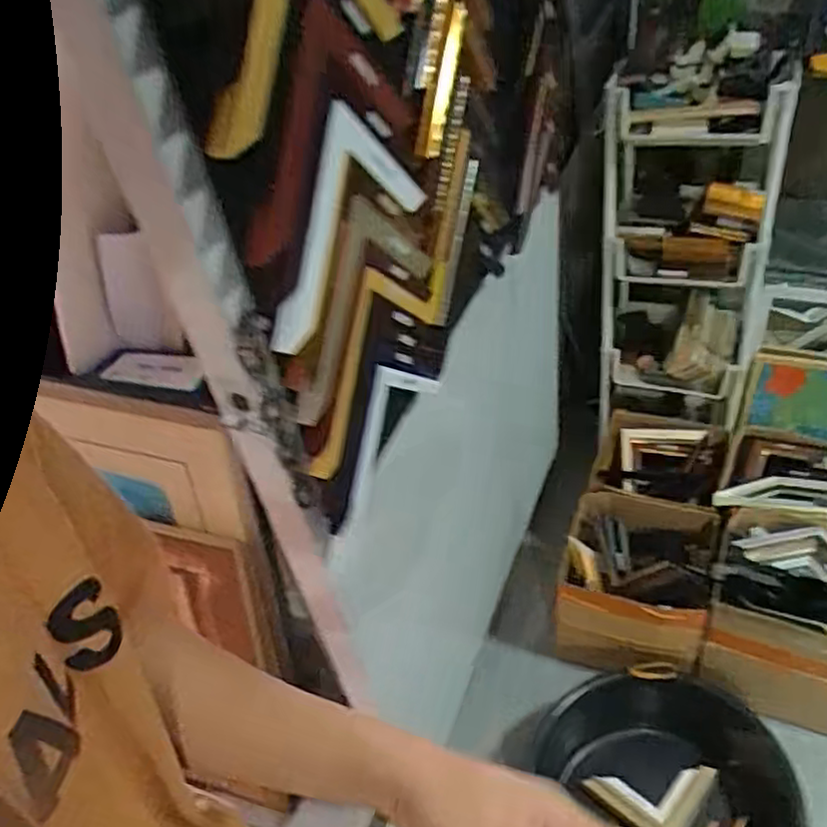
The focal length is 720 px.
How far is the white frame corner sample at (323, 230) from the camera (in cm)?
61.8
